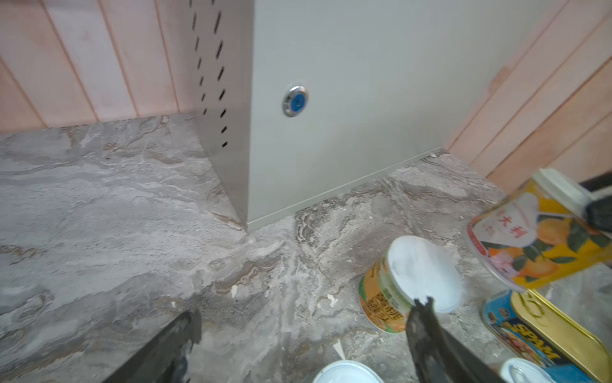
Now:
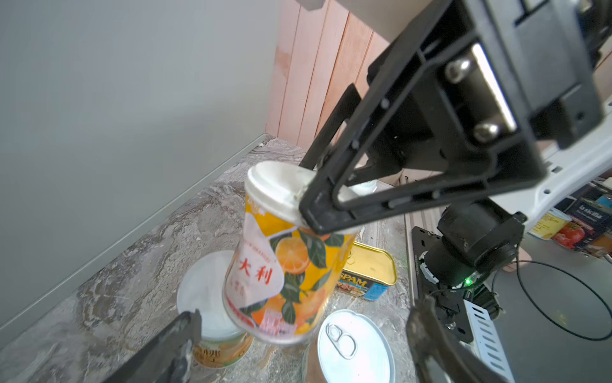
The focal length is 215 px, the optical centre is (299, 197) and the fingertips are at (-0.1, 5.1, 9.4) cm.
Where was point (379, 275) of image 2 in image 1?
[581, 361]
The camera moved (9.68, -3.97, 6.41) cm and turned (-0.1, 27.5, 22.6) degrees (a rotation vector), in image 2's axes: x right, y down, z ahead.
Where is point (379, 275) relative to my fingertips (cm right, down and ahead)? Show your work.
In image 1: (581, 361)
Lens distortion: small
Without the rotation = (581, 361) rotated by (0.1, -27.5, -22.6) degrees = (424, 240)
Parallax in x = 424 − 379 = 45 px
Pixels from centre = 424 − 299 = 125 px
Depth = (focal length × move right − pixels from centre × move ahead) / parallax = (215 × 9.68 − 125 × 6.41) / 45 = (2081.2 − 801.25) / 45 = 1279.95 / 45 = 28.4 cm
Right of the camera ≈ 10.5 cm
Down from the camera ≈ 9.7 cm
From the fingertips = (right, down, depth) − fingertips = (10.5, 9.7, 28.4) − (-0.1, 5.1, 9.4) = (10.6, 4.6, 19.0) cm
Between the fingers? no
